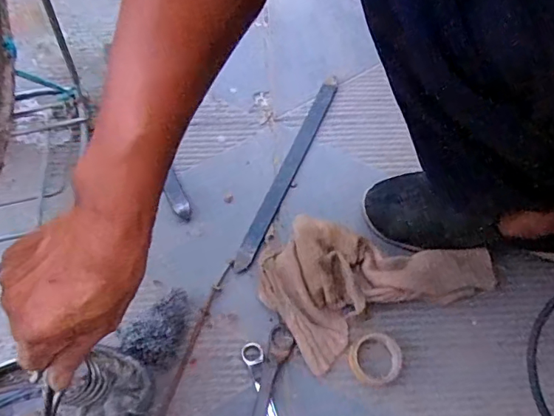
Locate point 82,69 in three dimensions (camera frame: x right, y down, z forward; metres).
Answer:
(-0.263, -0.186, 0.644)

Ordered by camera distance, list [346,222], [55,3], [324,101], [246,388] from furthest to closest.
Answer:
[55,3] → [324,101] → [346,222] → [246,388]

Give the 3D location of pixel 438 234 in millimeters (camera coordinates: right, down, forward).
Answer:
(173, 28, 513)

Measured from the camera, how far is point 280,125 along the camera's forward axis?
2.043 feet

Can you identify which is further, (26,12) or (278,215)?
(26,12)

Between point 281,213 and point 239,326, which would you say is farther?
point 281,213

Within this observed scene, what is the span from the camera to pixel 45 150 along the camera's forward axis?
0.593m

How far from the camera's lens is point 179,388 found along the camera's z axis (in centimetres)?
48.2

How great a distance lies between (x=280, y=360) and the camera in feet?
1.566

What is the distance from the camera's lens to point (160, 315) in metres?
0.465

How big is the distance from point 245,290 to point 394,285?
15.8 cm

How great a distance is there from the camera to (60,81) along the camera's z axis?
2.089ft

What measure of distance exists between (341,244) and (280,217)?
86 mm

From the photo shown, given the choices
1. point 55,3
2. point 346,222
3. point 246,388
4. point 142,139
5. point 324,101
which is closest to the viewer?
point 142,139

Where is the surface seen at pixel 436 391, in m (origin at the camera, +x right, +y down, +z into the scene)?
(0.162, 0.186, 0.485)

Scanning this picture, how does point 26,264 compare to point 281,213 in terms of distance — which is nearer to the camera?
point 26,264

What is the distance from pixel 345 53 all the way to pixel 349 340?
1.258 ft

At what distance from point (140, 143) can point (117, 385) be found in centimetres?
23.8

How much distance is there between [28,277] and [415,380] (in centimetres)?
38.0

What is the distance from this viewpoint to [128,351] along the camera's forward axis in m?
0.448

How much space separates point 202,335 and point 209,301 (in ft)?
0.121

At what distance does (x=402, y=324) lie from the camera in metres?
0.509

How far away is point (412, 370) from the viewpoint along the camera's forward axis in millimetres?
494
